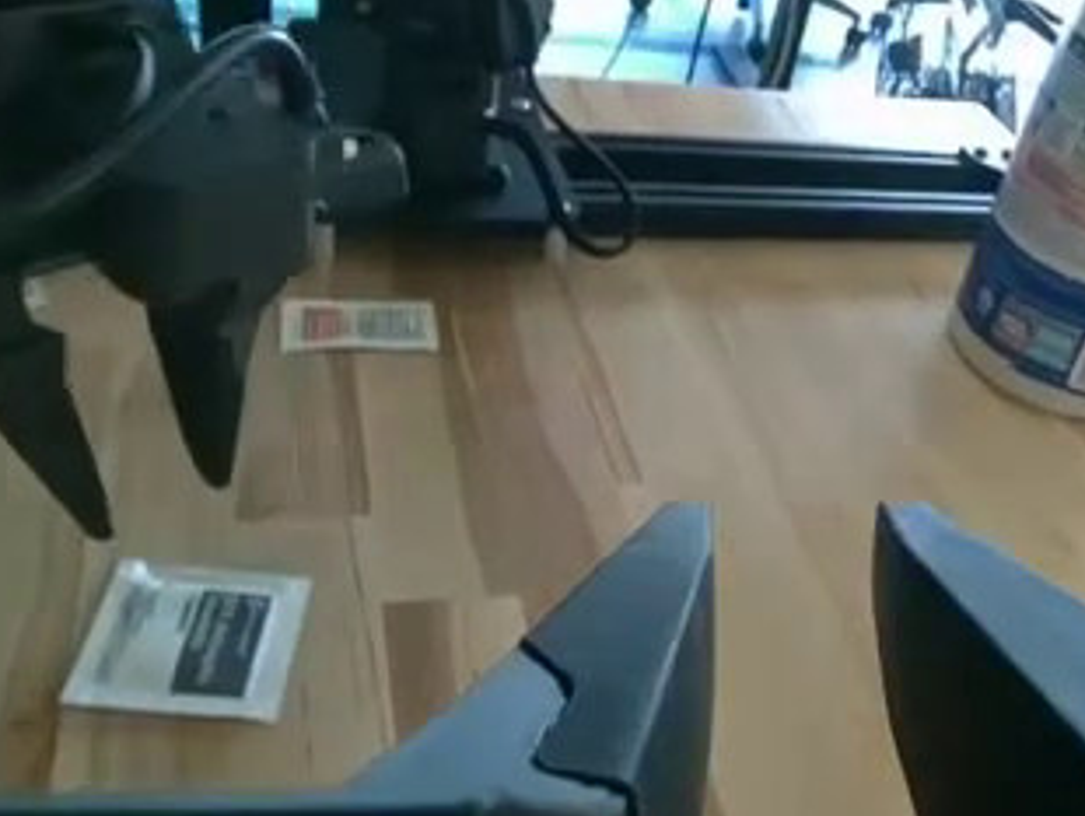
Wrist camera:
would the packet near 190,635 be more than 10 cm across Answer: nope
